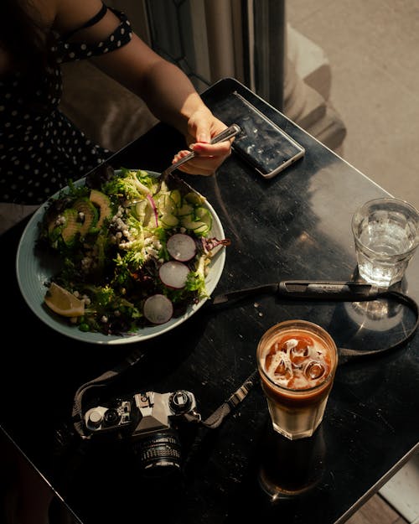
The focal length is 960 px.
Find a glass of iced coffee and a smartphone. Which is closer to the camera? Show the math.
Glass of iced coffee: pixel (297, 375), depth ≈ 105.8 cm
Smartphone: pixel (259, 137), depth ≈ 137.1 cm
Depths: 105.8 < 137.1
Answer: glass of iced coffee
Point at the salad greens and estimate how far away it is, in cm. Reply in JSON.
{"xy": [129, 247], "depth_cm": 124.4}
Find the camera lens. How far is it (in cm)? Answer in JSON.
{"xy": [159, 453], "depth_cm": 107.4}
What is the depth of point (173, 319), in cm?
120.1
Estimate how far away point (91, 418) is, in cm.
110.2
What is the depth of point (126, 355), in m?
1.222
